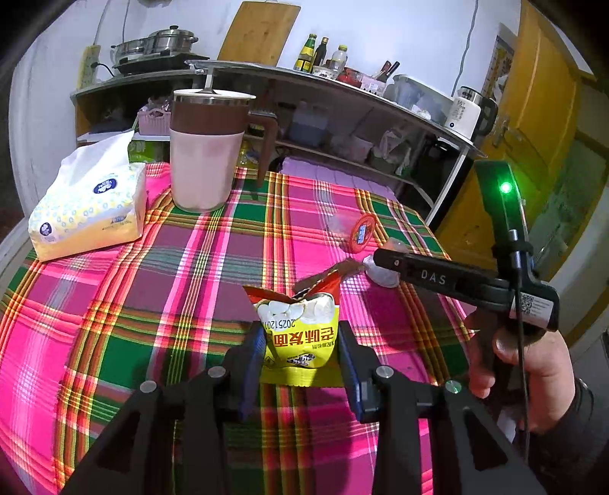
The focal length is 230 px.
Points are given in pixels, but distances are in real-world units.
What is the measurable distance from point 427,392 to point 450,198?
1168mm

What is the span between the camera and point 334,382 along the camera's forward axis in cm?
11.1

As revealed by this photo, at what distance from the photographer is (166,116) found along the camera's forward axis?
0.61 meters

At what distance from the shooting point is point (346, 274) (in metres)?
0.23

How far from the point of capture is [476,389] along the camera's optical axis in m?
0.13

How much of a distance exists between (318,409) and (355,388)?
7.8 centimetres

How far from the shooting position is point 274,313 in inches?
4.34

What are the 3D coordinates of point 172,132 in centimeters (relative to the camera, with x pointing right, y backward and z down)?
(-13.0, -18.0, -13.5)

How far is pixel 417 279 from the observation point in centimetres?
14.5

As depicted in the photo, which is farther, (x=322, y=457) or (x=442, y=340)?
(x=442, y=340)

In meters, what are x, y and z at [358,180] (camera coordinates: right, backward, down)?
(0.263, -1.017, -0.400)

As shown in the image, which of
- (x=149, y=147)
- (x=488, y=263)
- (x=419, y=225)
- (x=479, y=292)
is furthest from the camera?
(x=488, y=263)

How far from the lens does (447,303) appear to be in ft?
0.81

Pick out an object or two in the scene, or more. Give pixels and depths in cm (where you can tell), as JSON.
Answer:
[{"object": "cup", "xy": [380, 272]}, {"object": "plaid tablecloth", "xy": [190, 267], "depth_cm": 18.8}]

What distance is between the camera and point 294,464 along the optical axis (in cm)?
10.1

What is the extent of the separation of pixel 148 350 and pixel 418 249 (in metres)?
0.34

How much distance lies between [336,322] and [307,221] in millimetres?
195

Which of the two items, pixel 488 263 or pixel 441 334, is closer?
pixel 441 334
